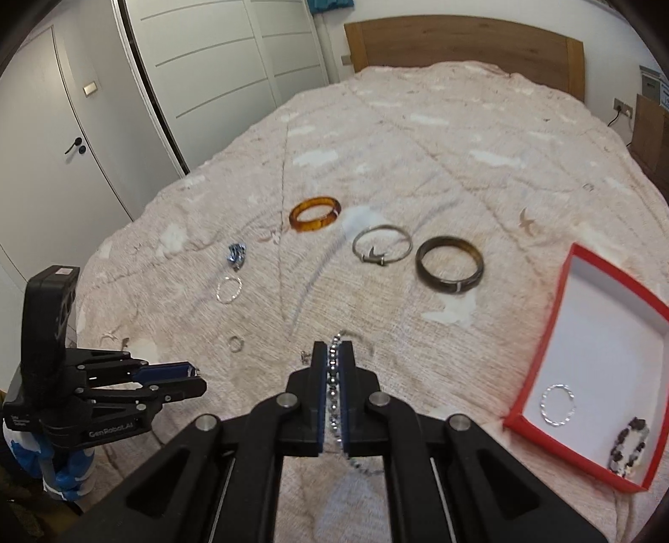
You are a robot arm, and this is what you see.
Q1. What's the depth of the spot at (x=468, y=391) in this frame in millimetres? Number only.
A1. 171

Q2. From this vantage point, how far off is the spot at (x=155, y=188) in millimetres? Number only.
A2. 1156

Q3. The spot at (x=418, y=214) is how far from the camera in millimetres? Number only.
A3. 322

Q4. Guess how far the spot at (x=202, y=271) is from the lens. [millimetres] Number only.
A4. 350

